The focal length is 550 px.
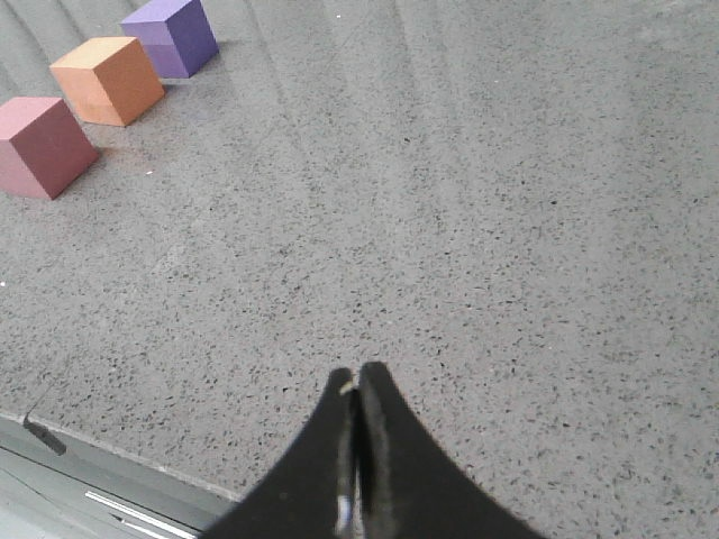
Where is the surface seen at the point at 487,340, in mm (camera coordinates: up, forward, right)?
(-42, 274, 65)

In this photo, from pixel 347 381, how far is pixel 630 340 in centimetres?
20.2

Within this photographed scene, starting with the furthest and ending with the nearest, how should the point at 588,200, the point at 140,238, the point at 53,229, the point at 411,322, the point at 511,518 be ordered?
the point at 53,229 → the point at 140,238 → the point at 588,200 → the point at 411,322 → the point at 511,518

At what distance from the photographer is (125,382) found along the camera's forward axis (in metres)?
0.304

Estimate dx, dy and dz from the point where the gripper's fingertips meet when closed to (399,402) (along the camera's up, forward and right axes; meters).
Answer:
(0.007, -0.021, 0.005)

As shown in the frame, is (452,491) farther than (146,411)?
No

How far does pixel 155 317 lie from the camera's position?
0.334 meters

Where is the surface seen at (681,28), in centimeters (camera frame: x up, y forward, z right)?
(18.3, 44.7, 26.1)

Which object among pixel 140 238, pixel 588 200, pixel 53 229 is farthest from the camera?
pixel 53 229

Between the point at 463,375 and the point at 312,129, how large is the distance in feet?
0.861

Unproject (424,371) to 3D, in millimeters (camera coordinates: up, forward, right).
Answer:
(-56, 269, 33)

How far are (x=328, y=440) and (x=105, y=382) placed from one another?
0.264 meters

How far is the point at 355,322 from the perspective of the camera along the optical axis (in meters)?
0.300

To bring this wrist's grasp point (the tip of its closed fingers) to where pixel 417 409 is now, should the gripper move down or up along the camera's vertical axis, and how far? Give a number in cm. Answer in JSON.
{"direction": "down", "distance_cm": 3.9}

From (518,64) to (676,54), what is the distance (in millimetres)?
115

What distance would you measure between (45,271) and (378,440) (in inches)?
14.86

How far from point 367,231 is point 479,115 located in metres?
0.141

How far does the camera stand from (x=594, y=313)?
27.3 cm

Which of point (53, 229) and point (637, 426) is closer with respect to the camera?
point (637, 426)

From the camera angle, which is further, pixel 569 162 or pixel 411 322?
pixel 569 162

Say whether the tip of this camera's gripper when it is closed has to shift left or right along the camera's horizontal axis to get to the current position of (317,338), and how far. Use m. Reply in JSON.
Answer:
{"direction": "left", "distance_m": 0.024}

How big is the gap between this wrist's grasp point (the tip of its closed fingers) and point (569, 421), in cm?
15.4

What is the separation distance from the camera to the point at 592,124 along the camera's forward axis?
381 millimetres

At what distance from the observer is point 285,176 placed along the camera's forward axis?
1.354 ft

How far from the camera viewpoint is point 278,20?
25.19 inches

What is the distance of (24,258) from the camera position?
0.406 metres

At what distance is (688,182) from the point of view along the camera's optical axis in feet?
1.061
